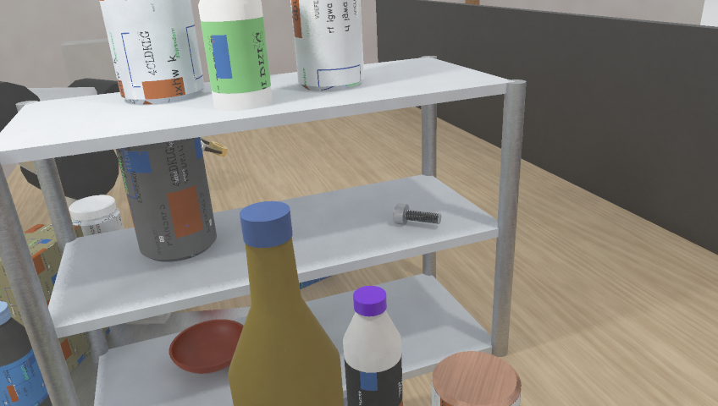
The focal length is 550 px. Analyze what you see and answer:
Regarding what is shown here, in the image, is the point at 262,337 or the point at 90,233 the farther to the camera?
the point at 90,233

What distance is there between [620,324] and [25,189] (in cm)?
124.1

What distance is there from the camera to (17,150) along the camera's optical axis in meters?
0.408

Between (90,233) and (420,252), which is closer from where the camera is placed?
(420,252)

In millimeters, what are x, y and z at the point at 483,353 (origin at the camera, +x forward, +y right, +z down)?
(493, 110, 134)

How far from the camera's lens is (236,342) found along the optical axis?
0.675 metres

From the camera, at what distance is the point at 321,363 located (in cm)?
35.6

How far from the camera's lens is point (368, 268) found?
2.812ft

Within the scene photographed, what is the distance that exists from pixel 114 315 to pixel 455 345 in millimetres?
380

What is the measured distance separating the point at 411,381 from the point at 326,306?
17.5cm

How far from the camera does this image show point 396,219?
1.981 ft

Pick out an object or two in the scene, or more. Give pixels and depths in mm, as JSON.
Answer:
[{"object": "jar", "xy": [168, 199], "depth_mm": 530}, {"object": "bowl", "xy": [206, 346], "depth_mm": 677}, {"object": "bottle", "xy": [372, 352], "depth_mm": 492}, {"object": "bolt", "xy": [412, 216], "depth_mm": 602}]

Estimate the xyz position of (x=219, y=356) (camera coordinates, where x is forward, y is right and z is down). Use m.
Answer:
(0.657, -0.165, 0.182)

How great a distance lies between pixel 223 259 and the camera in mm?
561

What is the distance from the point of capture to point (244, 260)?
55.6cm

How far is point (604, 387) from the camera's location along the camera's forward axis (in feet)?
1.963

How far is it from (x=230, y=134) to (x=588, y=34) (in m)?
0.990
